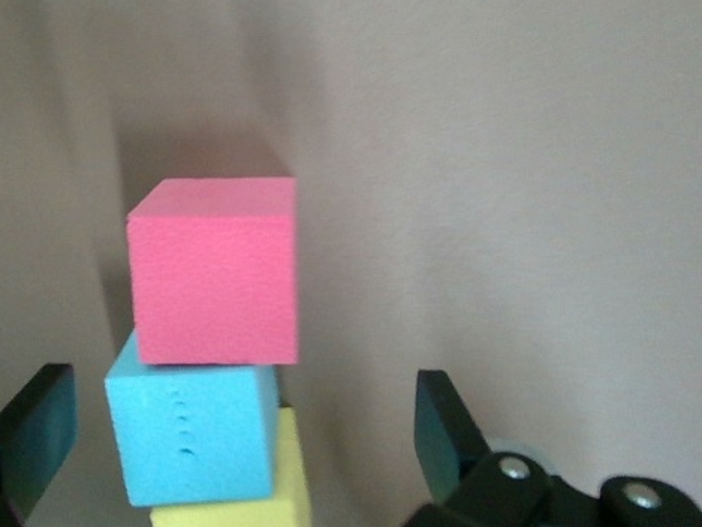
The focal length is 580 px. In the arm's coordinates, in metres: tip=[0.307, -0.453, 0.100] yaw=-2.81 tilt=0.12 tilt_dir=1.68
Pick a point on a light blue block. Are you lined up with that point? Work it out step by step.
Light blue block: pixel (196, 427)
Going straight down, the gripper lands at: (257, 330)
Error right in the image ≈ -0.025 m
Error up in the image ≈ -0.041 m
Image right, in the arm's axes = (cos(yaw), sin(yaw)) = (cos(-2.81), sin(-2.81)) = (-0.946, -0.326)
Image up, in the arm's axes = (-sin(yaw), cos(yaw)) = (0.326, -0.946)
Move = error right · image right + error up · image up = -0.025 · (-0.946, -0.326) + (-0.041) · (0.326, -0.946) = (0.010, 0.047) m
Goal = tip + move = (0.307, -0.453) + (0.010, 0.047) = (0.317, -0.406) m
Distance to move = √(0.010² + 0.047²) = 0.048 m
Lined up (within 0.02 m)? 0.048 ≥ 0.02, so no
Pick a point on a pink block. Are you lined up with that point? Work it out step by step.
Pink block: pixel (210, 240)
Going straight down, the gripper lands at: (257, 330)
Error right in the image ≈ -0.016 m
Error up in the image ≈ 0.033 m
Image right, in the arm's axes = (cos(yaw), sin(yaw)) = (cos(-2.81), sin(-2.81)) = (-0.946, -0.326)
Image up, in the arm's axes = (-sin(yaw), cos(yaw)) = (0.326, -0.946)
Move = error right · image right + error up · image up = -0.016 · (-0.946, -0.326) + 0.033 · (0.326, -0.946) = (0.026, -0.026) m
Goal = tip + move = (0.307, -0.453) + (0.026, -0.026) = (0.333, -0.479) m
Distance to move = √(0.026² + (-0.026)²) = 0.037 m
Lined up (within 0.02 m)? 0.037 ≥ 0.02, so no
